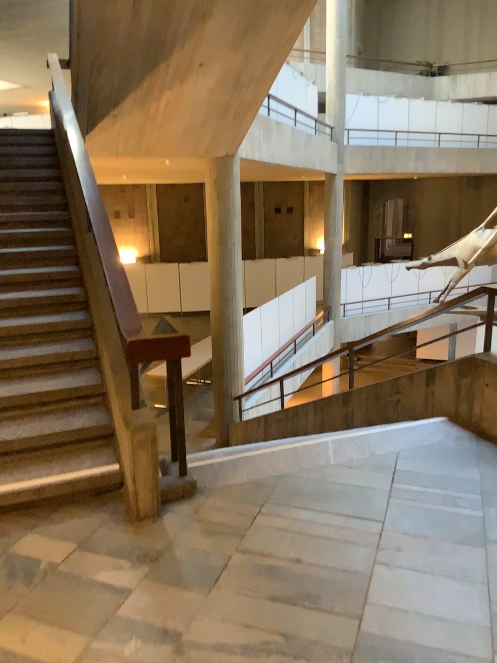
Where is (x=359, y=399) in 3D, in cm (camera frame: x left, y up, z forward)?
(-100, -66, 489)

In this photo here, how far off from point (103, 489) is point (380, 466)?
159cm

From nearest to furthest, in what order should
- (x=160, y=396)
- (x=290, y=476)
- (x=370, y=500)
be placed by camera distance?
(x=370, y=500) < (x=290, y=476) < (x=160, y=396)

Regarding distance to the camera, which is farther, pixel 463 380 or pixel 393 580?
pixel 463 380

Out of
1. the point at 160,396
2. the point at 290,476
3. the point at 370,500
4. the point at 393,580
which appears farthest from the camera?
the point at 160,396

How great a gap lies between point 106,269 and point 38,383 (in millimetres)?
902

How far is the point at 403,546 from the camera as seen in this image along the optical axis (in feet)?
8.09

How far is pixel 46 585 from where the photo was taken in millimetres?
2316

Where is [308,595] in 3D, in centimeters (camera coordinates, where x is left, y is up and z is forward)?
(-24, -108, 219)

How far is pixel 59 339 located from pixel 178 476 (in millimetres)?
1477

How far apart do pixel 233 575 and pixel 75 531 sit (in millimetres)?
861

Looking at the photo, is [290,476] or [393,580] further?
[290,476]

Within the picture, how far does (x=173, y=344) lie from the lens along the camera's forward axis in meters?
2.67

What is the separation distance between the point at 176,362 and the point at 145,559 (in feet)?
2.99

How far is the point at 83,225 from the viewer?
3.64 metres

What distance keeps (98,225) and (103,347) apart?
0.88 meters

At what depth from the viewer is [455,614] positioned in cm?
207

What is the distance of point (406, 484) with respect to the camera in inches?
119

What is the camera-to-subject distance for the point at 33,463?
311 cm

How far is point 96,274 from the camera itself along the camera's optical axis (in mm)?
3428

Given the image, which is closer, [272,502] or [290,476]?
[272,502]

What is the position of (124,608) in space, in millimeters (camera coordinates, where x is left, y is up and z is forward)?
(483, -1115, 2160)

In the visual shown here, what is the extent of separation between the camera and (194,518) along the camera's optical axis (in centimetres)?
276
